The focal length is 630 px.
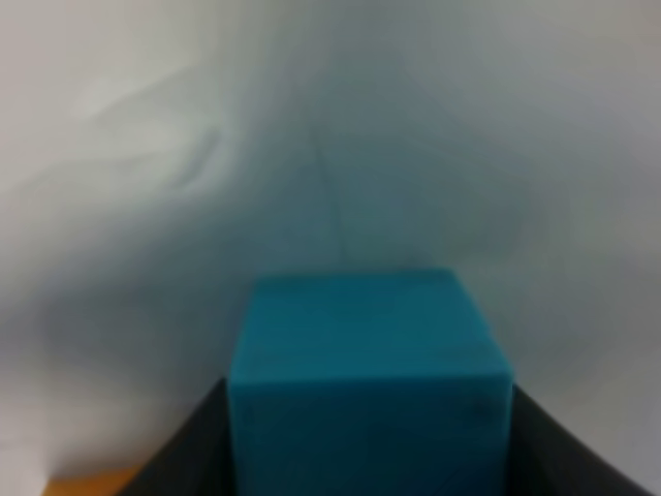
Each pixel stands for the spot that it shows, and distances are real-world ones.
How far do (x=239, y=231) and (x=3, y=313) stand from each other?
0.056m

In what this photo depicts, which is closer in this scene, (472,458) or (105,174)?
(472,458)

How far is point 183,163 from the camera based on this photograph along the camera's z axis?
0.448 feet

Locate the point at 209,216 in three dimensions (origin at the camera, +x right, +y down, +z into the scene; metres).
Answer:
(-0.028, -0.007, 0.140)

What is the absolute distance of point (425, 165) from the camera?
0.141 meters

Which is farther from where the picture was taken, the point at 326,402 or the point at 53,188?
the point at 53,188

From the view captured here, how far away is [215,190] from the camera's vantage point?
13.9 centimetres

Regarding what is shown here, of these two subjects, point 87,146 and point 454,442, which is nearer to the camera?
point 454,442

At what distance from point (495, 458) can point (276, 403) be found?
37 mm

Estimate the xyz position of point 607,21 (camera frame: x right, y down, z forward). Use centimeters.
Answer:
(5.8, -4.8, 13.5)

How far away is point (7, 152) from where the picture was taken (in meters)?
0.133

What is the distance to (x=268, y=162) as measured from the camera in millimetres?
138

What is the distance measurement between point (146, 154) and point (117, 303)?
0.115 feet

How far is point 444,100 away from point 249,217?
0.050 m

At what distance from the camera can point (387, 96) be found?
13.6cm

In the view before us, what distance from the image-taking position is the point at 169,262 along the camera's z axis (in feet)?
0.468

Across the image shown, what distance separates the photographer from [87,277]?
14.2cm
